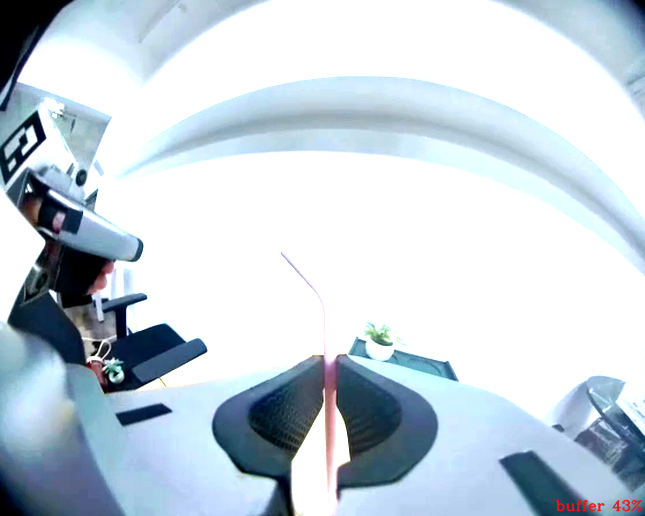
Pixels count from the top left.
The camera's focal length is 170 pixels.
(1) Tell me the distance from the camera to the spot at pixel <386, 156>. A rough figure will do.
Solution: 471 mm
